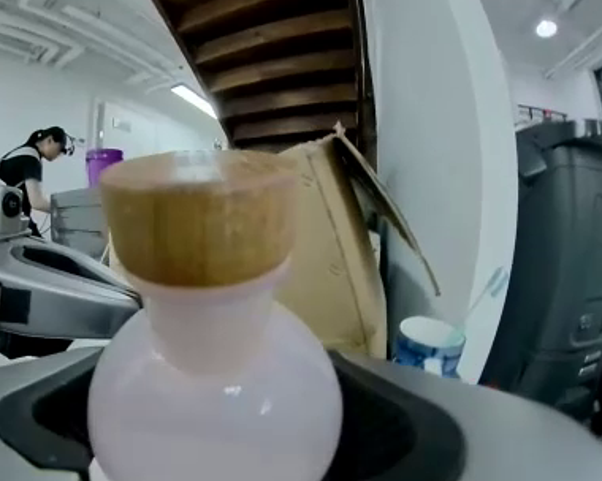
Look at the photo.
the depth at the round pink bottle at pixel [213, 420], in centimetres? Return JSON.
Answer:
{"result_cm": 5.9}
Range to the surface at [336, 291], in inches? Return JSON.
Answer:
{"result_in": 13.5}
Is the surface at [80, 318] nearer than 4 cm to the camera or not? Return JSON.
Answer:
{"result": false}
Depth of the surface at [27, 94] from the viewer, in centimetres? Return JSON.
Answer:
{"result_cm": 92.4}
